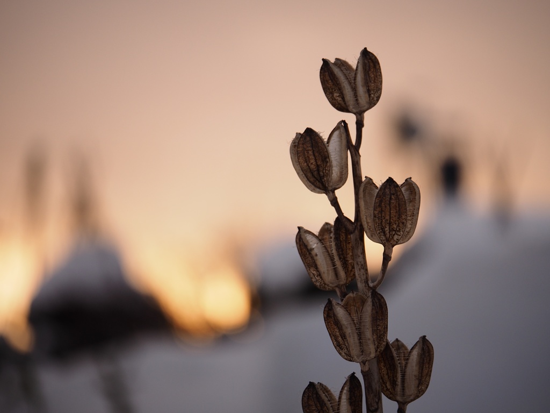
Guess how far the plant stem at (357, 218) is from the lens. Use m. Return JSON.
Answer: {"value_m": 0.278}
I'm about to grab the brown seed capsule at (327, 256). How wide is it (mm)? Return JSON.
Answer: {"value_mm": 19}
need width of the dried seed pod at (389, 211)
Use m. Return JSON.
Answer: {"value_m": 0.021}
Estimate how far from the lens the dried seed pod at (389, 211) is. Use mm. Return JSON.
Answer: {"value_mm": 266}
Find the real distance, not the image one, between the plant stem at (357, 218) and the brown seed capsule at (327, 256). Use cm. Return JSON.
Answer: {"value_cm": 1.8}
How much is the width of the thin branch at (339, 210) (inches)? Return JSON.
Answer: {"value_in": 0.1}
